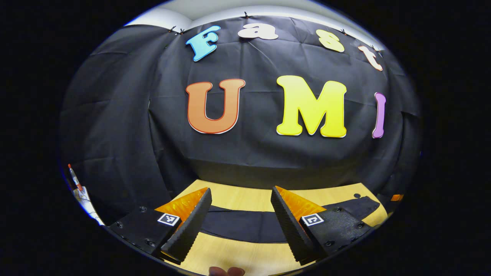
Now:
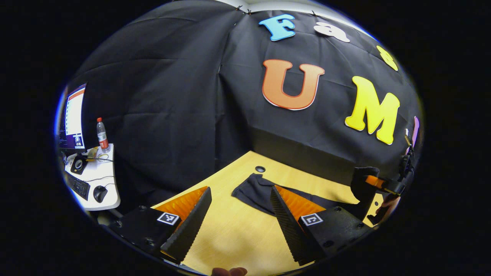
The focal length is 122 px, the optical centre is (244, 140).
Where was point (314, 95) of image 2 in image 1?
[237, 112]
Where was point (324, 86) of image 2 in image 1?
[247, 99]
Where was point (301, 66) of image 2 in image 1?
[221, 83]
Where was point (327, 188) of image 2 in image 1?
hidden
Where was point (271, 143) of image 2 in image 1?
[209, 169]
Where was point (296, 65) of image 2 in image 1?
[216, 83]
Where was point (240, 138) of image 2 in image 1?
[184, 170]
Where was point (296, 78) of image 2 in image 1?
[217, 99]
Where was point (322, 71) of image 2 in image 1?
[242, 83]
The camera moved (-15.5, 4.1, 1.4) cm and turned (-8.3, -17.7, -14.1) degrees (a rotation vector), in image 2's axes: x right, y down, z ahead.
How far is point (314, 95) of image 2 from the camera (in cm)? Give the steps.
Same point in image 1: (237, 112)
Lens distortion: too large to triangulate
Depth by eye: about 46.7 cm
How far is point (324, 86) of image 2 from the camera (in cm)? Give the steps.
Same point in image 1: (247, 99)
Lens distortion: too large to triangulate
Depth by eye: about 42.9 cm
